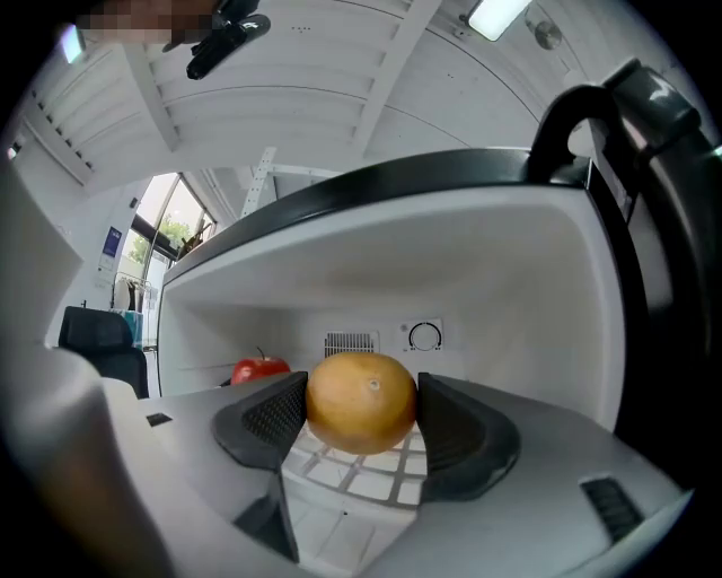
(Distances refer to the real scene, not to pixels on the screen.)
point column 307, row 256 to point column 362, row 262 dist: 2.7 centimeters
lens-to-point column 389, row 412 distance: 6.9 centimeters
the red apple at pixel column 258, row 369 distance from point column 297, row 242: 17.7 centimeters
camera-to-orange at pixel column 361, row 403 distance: 6.8 centimeters
